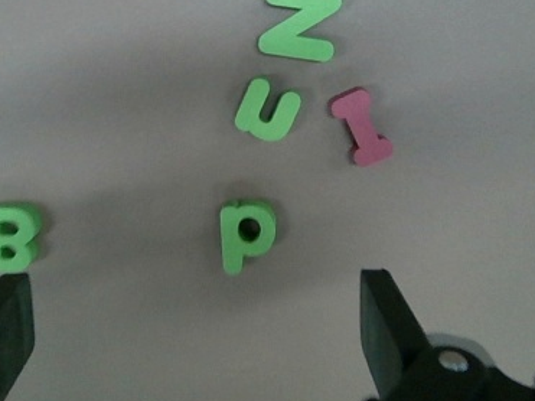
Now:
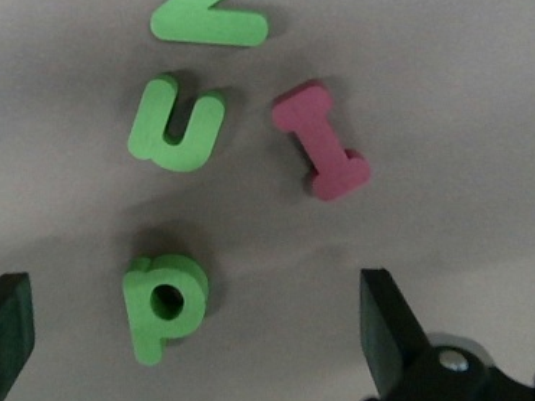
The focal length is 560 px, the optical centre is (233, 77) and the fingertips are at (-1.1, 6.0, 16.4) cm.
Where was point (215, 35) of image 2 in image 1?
[299, 52]
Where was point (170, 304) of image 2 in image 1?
[249, 234]
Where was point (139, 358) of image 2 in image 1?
[226, 269]
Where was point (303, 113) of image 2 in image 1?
[352, 107]
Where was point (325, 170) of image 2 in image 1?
[363, 146]
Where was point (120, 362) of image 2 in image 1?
[210, 273]
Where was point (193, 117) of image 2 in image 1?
[280, 105]
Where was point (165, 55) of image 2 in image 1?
[264, 63]
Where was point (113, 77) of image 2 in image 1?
[227, 75]
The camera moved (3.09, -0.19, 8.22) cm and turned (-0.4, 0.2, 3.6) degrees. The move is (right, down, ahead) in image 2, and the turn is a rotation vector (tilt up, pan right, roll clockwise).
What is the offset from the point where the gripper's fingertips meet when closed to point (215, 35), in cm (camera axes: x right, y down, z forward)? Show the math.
Same point in image 1: (299, 52)
Lens distortion: small
With the camera's turn undone = (299, 52) rotated by (0.4, -0.2, -3.6) degrees = (295, 44)
Parallax in x = 295 − 215 = 80 px
Pixels from centre = 295 − 233 = 62 px
Depth = (focal length × move right − pixels from centre × move ahead) ÷ parallax = (560 × 3.09 − 62 × 8.22) ÷ 80 = (1730.4 − 509.64) ÷ 80 = 1220.76 ÷ 80 = 15.3 cm
Right of the camera = (x − centre x) × depth ÷ focal length = (215 − 233) × 15.3 ÷ 560 = -0.5 cm
Down from the camera = (y − centre y) × depth ÷ focal length = (35 − 77) × 15.3 ÷ 560 = -1.1 cm
Offset = (right, down, depth) − fingertips = (-0.5, -1.1, 15.3) − (-1.1, 6.0, 16.4) = (0.6, -7.1, -1.1) cm
Is that point where the fingertips would close? no
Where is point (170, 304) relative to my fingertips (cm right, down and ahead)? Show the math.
Same point in image 1: (249, 234)
Lens distortion: small
With the camera's turn undone = (249, 234) rotated by (0.4, -0.2, -3.6) degrees = (257, 229)
Parallax in x = 257 − 170 = 87 px
Pixels from centre = 257 − 233 = 24 px
Depth = (focal length × move right − pixels from centre × move ahead) ÷ parallax = (560 × 3.09 − 24 × 8.22) ÷ 87 = (1730.4 − 197.28) ÷ 87 = 1533.12 ÷ 87 = 17.6 cm
Right of the camera = (x − centre x) × depth ÷ focal length = (170 − 233) × 17.6 ÷ 560 = -2.0 cm
Down from the camera = (y − centre y) × depth ÷ focal length = (304 − 77) × 17.6 ÷ 560 = 7.1 cm
Offset = (right, down, depth) − fingertips = (-2.0, 7.1, 17.6) − (-1.1, 6.0, 16.4) = (-0.9, 1.1, 1.2) cm
Is that point where the fingertips would close? maybe
